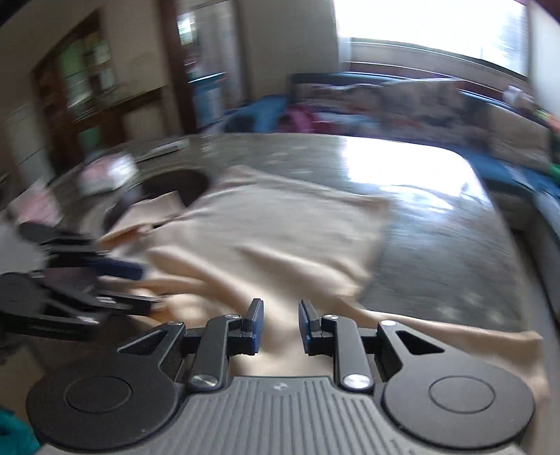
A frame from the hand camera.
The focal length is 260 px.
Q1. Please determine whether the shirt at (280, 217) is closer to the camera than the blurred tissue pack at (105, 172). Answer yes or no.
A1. yes

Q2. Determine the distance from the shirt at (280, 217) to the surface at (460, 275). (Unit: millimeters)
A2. 245 mm

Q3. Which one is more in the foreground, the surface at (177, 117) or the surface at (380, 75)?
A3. the surface at (380, 75)

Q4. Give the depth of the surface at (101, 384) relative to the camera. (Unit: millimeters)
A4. 47 mm

